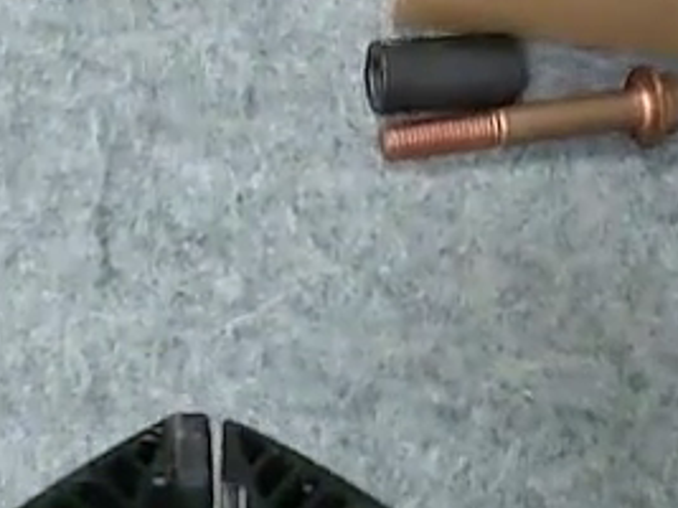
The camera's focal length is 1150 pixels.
Width of the loose sleeve greater than 40 millimeters? True or false? false
Straight-line distance, the loose bolt at pixel x=534, y=123 to the loose sleeve at pixel x=445, y=69? Use mm. 25
Along whichever side is longest, how long is the loose sleeve? Use mm. 40
